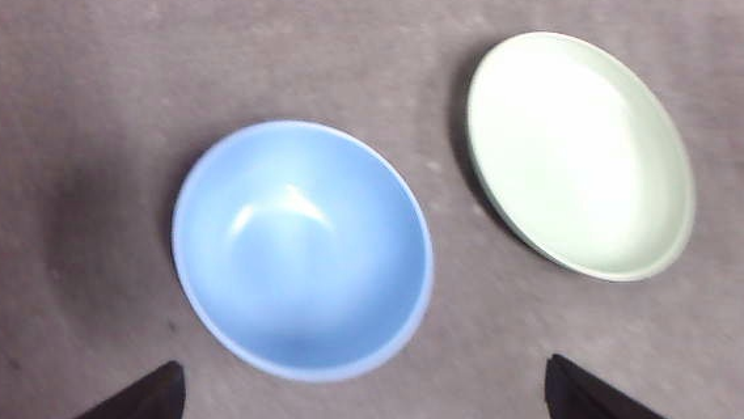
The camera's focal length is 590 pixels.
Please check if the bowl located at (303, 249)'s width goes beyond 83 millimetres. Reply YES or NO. YES
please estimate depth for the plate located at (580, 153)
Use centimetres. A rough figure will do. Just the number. 47
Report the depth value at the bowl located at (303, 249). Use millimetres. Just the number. 351
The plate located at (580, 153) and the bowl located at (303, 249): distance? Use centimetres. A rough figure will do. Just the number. 25
